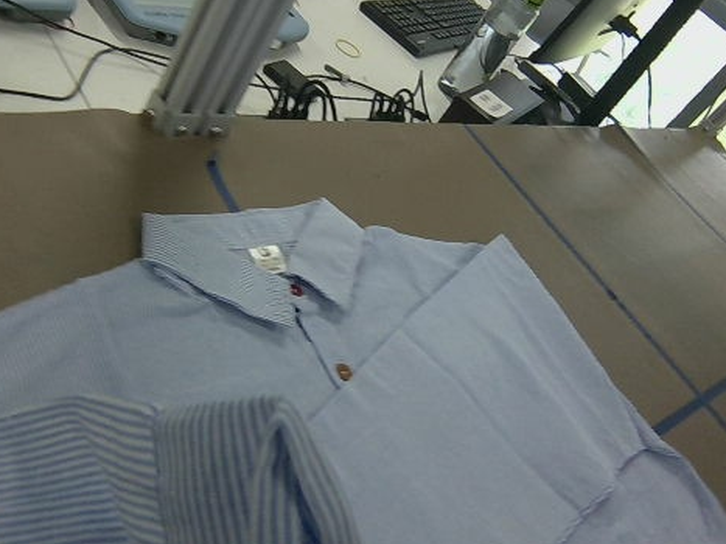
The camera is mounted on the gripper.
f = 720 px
Could you estimate how far the spot at (437,451) is from the camera? Tell me briefly.
19 inches.

Depth of the spot at (658,533) from the viewer? Answer in a sentence.
That's 21 inches.

More than 51 inches between the camera and the spot at (582,428)?
No.

Compute the depth of the spot at (118,420) in camera coordinates. Answer in a sentence.
That's 10 inches.

From where this photo was taken, how far away is the spot at (380,448)? Tell me briefly.
Estimated at 18 inches.

